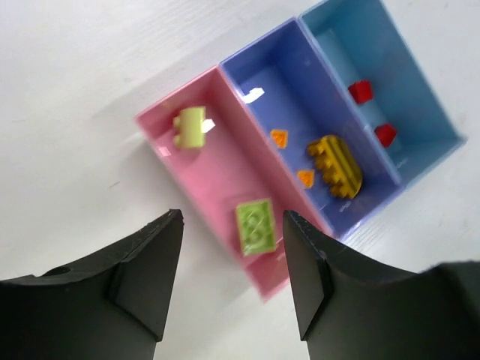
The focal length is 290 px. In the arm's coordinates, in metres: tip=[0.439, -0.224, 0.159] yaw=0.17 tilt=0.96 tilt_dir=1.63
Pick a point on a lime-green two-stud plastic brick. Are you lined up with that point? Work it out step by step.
Lime-green two-stud plastic brick: at (256, 220)
Where the gripper would land if lowered vertically: (214, 209)
Error right in the picture ≈ 0.037 m
Error up in the picture ≈ -0.010 m
Picture right, in the arm's axes = (cos(yaw), sin(yaw)) = (cos(0.17), sin(0.17)) = (0.986, 0.169)
Picture up, in the arm's axes = (-sin(yaw), cos(yaw)) = (-0.169, 0.986)
Move = error right × picture right + error up × picture up = 0.037 × (0.986, 0.169) + (-0.010) × (-0.169, 0.986) = (0.038, -0.004) m
Target = tip + move = (0.439, -0.224) + (0.038, -0.004) = (0.477, -0.228) m
Length of the move = √(0.038² + (-0.004)²) = 0.038 m
Lined up (within 0.02 m)? 0.038 ≥ 0.02, so no
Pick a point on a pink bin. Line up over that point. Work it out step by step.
Pink bin: at (237, 169)
Where the gripper would land if lowered vertically: (214, 209)
Error right in the picture ≈ 0.023 m
Error up in the picture ≈ 0.040 m
Picture right, in the arm's axes = (cos(yaw), sin(yaw)) = (cos(0.17), sin(0.17)) = (0.986, 0.169)
Picture up, in the arm's axes = (-sin(yaw), cos(yaw)) = (-0.169, 0.986)
Move = error right × picture right + error up × picture up = 0.023 × (0.986, 0.169) + 0.040 × (-0.169, 0.986) = (0.016, 0.043) m
Target = tip + move = (0.439, -0.224) + (0.016, 0.043) = (0.455, -0.181) m
Length of the move = √(0.016² + 0.043²) = 0.046 m
Lined up already (within 0.02 m)? 0.046 ≥ 0.02, so no
